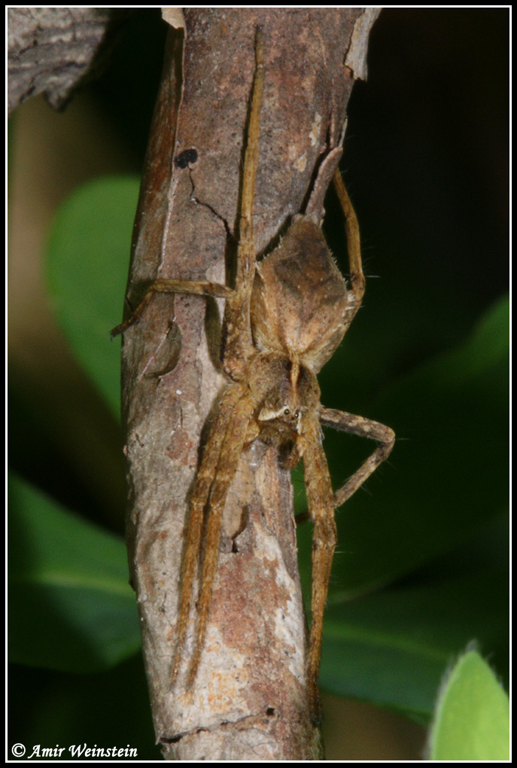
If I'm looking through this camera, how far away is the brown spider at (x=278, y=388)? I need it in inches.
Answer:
2.1 in
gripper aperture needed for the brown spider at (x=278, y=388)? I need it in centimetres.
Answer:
2.0 cm
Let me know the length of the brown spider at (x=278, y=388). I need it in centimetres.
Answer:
4.5 cm
